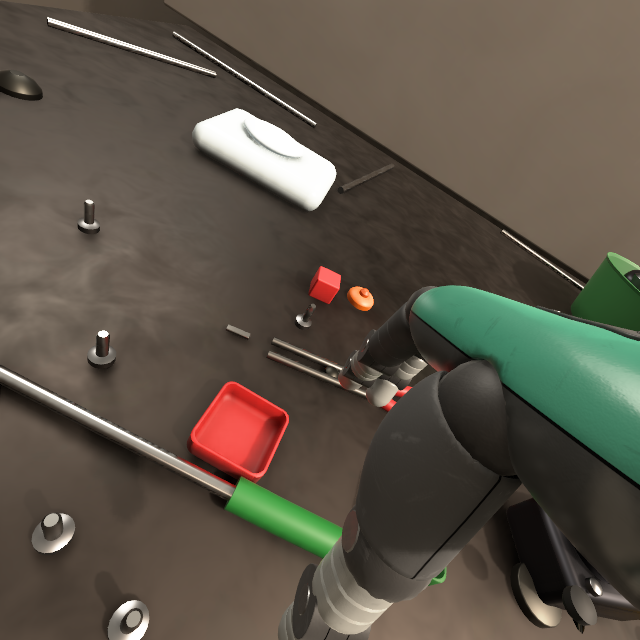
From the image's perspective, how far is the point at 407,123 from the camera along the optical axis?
1192mm

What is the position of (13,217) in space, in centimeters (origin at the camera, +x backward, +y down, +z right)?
(-37.2, -10.9, -32.6)

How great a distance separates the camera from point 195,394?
332mm

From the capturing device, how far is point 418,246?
31.82 inches

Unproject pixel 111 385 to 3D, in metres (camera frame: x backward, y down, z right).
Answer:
(-0.304, 0.057, -0.181)

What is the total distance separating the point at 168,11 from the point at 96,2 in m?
0.34

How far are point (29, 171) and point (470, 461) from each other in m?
0.56

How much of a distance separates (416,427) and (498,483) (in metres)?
0.02

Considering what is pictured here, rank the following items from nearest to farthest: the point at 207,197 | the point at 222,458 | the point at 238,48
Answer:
the point at 222,458, the point at 207,197, the point at 238,48

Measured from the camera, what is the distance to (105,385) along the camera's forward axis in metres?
0.30

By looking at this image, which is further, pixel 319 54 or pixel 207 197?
pixel 319 54

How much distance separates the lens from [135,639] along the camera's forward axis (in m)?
0.21

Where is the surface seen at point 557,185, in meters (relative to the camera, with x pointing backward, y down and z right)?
(-1.166, -0.449, 0.792)

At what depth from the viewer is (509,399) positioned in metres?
0.08

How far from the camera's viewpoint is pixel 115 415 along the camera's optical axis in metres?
0.29

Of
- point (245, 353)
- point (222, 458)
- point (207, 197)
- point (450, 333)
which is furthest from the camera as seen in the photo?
point (207, 197)

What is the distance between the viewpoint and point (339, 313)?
512mm

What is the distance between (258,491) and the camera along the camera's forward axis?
10.83 inches

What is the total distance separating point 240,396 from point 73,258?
0.766 feet

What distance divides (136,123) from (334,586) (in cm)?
73.1

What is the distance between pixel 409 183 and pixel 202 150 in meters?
0.70

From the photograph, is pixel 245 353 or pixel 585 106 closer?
pixel 245 353

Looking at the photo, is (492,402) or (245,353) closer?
(492,402)
